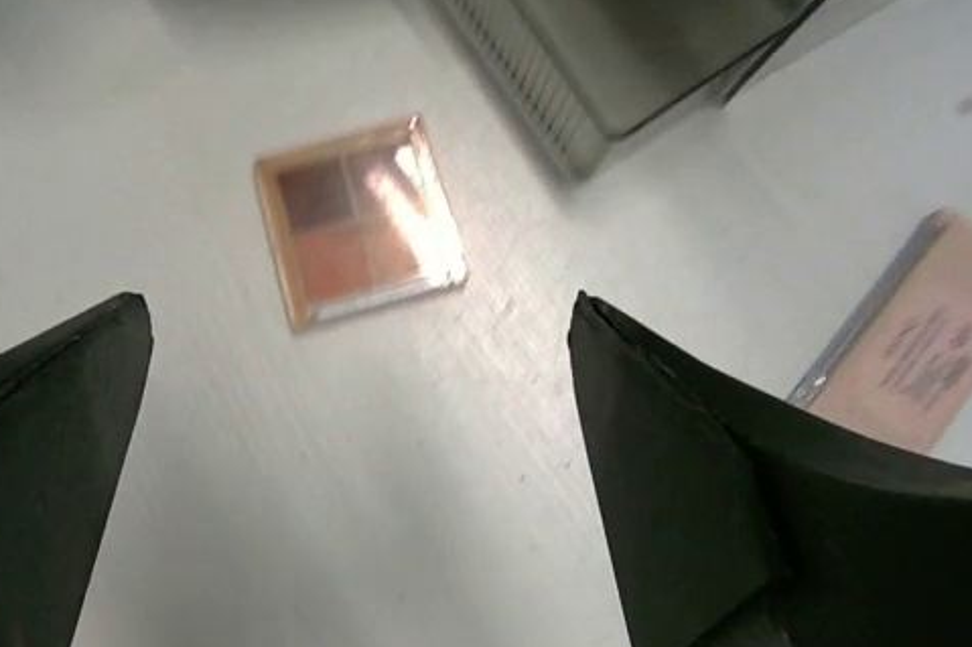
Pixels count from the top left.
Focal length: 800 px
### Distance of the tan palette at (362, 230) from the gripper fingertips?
Approximately 15.4cm.

